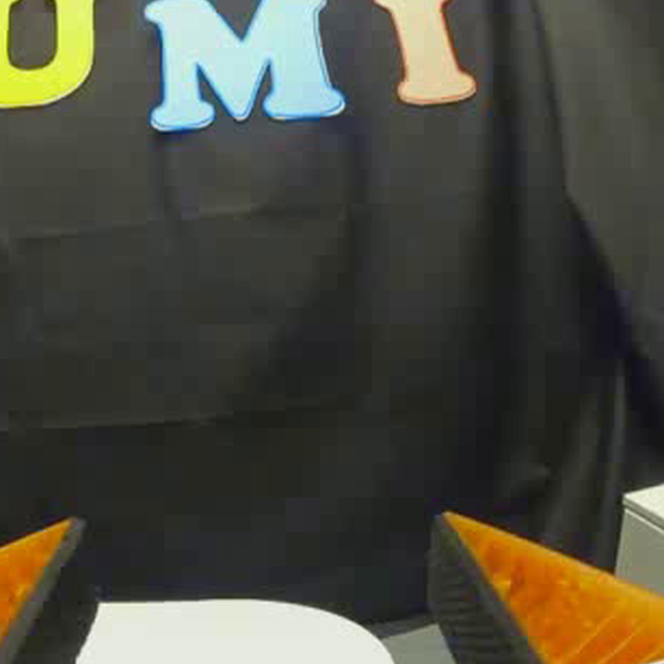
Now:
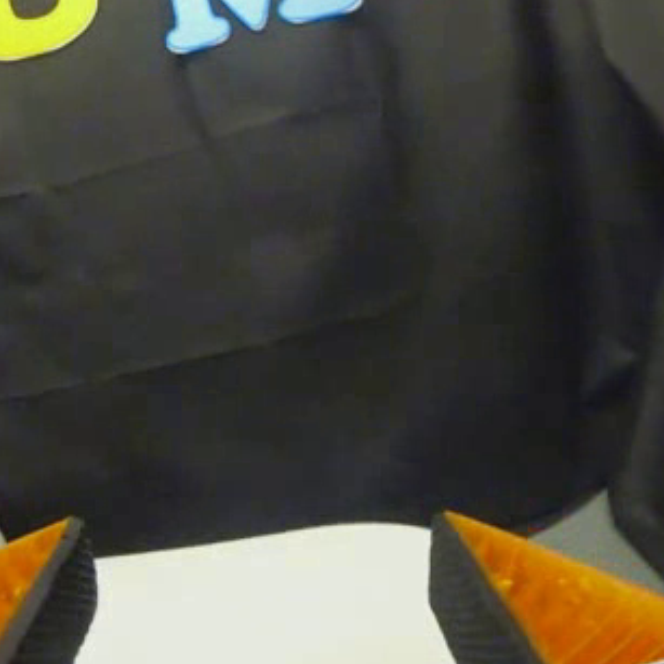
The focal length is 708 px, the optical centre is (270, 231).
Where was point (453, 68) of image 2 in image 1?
[421, 182]
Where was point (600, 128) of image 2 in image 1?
[550, 253]
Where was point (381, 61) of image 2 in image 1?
[354, 167]
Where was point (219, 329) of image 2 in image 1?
[152, 401]
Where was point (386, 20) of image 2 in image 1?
[364, 127]
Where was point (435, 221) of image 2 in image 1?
[377, 324]
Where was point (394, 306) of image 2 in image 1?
[324, 400]
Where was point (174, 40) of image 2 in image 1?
[158, 116]
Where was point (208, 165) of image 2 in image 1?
[170, 241]
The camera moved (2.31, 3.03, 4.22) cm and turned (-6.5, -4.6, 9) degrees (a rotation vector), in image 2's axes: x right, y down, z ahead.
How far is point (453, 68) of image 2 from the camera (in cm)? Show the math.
Same point in image 1: (421, 182)
Lens distortion: too large to triangulate
Depth by eye ≈ 125.8 cm
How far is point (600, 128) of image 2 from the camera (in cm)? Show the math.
Same point in image 1: (550, 253)
Lens distortion: too large to triangulate
Depth by eye ≈ 120.7 cm
